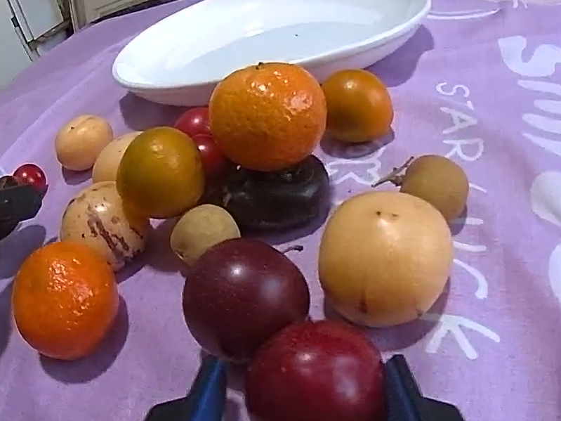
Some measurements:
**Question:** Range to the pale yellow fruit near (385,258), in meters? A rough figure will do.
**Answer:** Its depth is about 0.12 meters.

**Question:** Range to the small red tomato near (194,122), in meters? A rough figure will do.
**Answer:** Its depth is about 0.21 meters.

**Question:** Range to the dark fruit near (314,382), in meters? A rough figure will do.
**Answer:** Its depth is about 0.10 meters.

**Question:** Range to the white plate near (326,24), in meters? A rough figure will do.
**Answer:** Its depth is about 0.34 meters.

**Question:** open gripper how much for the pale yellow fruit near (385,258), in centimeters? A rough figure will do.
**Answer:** About 4 centimeters, judging by the image.

